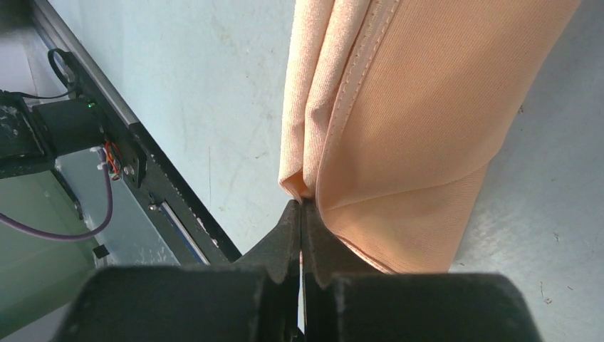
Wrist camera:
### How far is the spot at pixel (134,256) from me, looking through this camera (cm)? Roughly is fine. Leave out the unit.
56

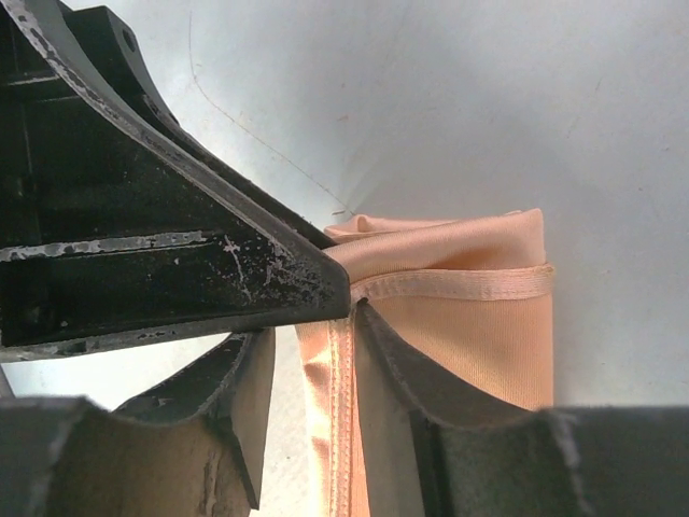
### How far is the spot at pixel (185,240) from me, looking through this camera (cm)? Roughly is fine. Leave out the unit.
11

